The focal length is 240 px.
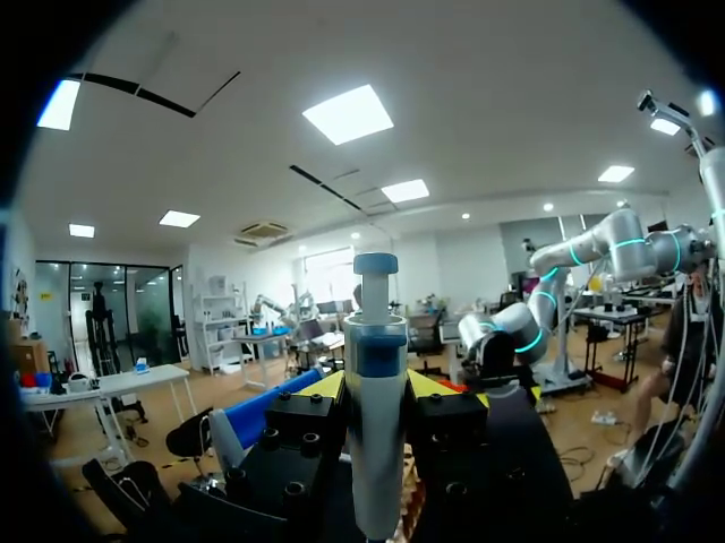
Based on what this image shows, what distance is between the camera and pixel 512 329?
0.523 meters

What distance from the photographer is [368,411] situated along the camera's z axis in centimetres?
7.8

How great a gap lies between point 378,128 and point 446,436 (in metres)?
2.235

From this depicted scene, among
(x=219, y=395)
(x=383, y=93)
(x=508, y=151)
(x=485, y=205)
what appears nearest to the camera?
(x=383, y=93)

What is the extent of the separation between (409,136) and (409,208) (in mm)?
2011

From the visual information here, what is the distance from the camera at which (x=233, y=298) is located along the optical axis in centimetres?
449.1

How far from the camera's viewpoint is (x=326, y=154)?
7.264 ft

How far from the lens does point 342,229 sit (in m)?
4.554

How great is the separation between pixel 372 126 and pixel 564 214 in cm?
516.6

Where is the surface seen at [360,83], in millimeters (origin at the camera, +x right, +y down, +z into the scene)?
(-101, -1459, 1296)

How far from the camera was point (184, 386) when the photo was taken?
2.655 m

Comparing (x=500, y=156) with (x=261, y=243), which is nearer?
(x=500, y=156)

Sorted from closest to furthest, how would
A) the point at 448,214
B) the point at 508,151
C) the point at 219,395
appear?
the point at 508,151 → the point at 219,395 → the point at 448,214

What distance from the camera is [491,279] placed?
5.014m

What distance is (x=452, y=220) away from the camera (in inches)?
184.73

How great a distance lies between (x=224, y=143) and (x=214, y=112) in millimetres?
430

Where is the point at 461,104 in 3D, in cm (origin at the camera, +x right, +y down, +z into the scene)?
(74.8, -154.3, 154.7)

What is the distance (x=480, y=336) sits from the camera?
489 mm

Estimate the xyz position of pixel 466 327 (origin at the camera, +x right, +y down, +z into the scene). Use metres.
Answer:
(0.243, 0.118, 0.602)

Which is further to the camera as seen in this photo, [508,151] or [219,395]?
[219,395]

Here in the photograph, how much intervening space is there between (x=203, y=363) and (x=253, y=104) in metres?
4.442

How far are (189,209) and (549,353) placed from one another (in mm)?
5686

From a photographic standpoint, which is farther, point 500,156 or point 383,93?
point 500,156
